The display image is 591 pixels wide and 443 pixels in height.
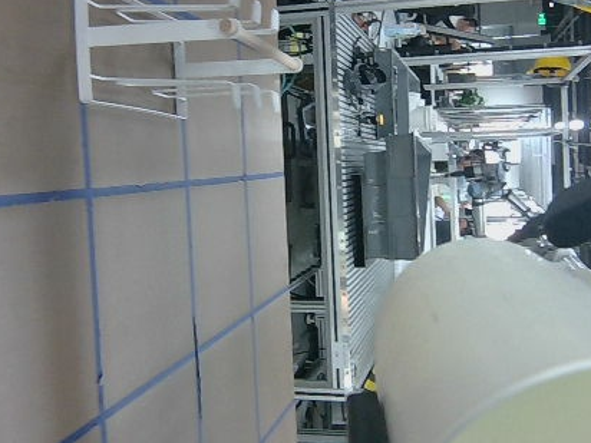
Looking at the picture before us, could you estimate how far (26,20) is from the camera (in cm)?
62.1

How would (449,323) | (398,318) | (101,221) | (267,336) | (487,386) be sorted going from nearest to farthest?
(487,386), (449,323), (398,318), (101,221), (267,336)

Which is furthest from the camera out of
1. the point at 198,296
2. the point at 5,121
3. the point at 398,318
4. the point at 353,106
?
the point at 353,106

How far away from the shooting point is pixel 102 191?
74.2 centimetres

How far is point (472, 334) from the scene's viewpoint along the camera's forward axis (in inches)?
5.48

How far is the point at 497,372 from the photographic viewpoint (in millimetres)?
123

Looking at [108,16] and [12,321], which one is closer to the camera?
[12,321]

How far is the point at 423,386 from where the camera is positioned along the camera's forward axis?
134 millimetres

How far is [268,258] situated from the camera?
1290 millimetres

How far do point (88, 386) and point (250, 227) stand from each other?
0.526 meters

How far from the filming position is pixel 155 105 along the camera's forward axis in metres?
0.860

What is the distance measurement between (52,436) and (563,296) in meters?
0.610

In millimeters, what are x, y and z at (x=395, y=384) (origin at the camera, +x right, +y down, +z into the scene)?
(22, 36, 147)

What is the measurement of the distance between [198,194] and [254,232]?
243 millimetres

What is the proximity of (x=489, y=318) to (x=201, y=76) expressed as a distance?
0.809 metres

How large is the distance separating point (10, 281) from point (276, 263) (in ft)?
2.493

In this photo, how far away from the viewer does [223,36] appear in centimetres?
66.2

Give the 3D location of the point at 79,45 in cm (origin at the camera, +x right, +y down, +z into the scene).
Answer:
(-22.1, -18.2, 69.0)

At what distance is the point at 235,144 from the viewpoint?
1132mm

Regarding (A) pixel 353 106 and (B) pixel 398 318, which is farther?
(A) pixel 353 106

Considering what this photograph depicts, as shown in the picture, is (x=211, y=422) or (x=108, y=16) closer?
(x=108, y=16)

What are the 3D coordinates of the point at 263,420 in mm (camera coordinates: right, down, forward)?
(-58, 365, 1240)

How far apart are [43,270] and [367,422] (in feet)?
1.841
